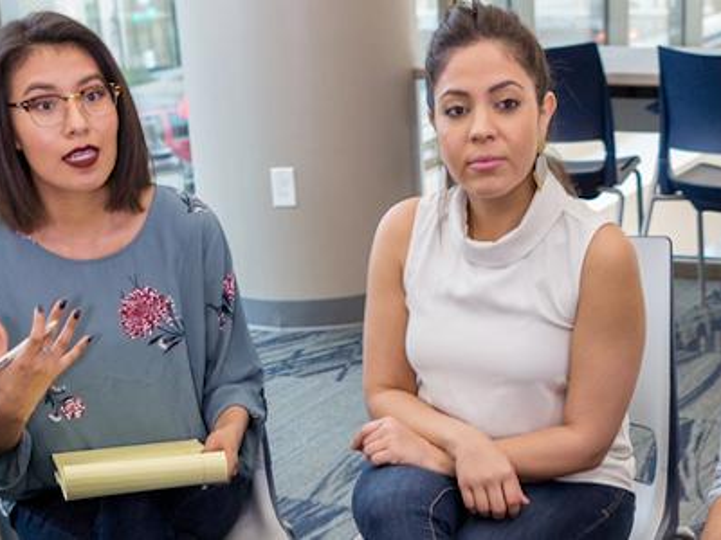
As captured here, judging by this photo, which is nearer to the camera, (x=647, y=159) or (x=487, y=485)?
(x=487, y=485)

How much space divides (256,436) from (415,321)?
10.6 inches

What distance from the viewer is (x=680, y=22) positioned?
16.0ft

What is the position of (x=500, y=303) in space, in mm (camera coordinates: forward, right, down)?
(1697, 184, 44)

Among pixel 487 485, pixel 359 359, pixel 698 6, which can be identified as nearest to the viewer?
pixel 487 485

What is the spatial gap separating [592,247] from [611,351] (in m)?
0.14

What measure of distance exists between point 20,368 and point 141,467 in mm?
190

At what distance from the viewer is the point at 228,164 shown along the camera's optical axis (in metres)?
4.03

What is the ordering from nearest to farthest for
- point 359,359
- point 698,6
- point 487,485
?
1. point 487,485
2. point 359,359
3. point 698,6

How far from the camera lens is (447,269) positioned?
1.74 m

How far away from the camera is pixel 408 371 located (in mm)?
1802

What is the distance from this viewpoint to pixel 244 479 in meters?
1.74

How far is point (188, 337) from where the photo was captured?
177 cm

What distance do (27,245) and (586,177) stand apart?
249cm

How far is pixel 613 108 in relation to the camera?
4.16m

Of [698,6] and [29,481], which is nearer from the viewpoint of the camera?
[29,481]

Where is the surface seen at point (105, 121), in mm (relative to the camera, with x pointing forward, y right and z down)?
(1704, -338, -197)

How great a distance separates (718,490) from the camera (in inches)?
63.7

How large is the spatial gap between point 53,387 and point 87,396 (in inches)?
1.9

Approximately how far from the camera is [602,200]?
468cm

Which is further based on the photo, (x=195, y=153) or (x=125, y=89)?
(x=195, y=153)

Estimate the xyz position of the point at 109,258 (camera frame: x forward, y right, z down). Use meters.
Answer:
(1.72, -0.34, -0.02)

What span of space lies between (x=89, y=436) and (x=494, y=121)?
2.24 feet
